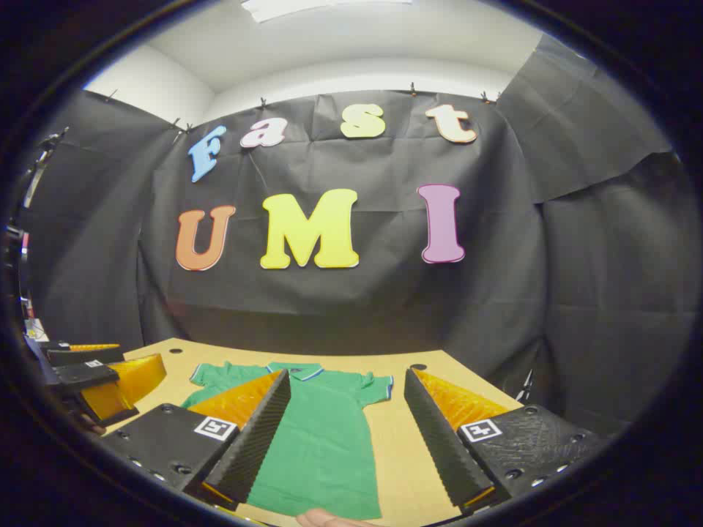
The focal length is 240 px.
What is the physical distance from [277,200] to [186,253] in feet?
1.547

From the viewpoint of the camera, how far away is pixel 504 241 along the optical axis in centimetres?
72.9

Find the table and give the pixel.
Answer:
[408, 468]

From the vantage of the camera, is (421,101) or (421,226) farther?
(421,101)

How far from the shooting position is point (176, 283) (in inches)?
30.83

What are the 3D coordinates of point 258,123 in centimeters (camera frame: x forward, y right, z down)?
(91.4, -46.6, -81.1)

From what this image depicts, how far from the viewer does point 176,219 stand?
33.22 inches

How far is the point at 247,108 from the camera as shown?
981 millimetres

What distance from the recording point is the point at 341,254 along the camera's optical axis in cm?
77.7

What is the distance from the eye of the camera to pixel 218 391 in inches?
16.58

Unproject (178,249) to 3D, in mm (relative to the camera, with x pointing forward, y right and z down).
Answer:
(812, -752, -74)

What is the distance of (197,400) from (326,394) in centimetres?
32.3

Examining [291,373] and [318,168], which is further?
[318,168]

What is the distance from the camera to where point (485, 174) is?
755 millimetres

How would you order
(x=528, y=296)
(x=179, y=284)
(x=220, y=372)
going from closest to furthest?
(x=220, y=372)
(x=528, y=296)
(x=179, y=284)

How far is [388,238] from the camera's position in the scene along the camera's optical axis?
0.771 metres

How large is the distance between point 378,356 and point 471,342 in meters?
0.344

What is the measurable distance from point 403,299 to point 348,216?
374 millimetres
